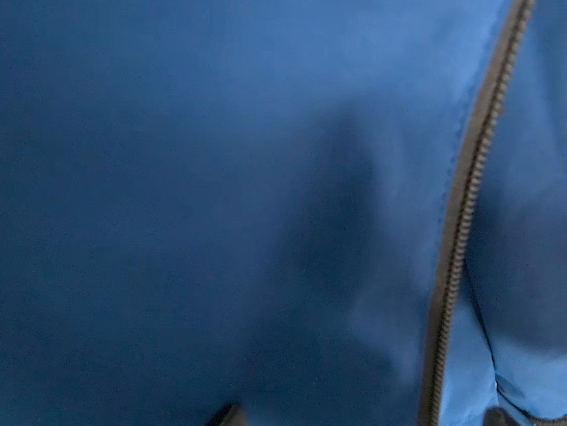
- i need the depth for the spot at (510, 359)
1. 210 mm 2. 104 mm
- 1
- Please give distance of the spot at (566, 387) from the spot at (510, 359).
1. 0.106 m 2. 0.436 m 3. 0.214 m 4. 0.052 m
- 4
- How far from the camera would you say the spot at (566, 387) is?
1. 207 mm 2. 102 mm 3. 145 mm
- 1
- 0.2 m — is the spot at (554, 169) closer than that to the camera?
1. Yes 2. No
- 1
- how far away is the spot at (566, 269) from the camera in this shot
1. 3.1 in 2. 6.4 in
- 2
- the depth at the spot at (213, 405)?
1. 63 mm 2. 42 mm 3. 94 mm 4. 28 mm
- 3
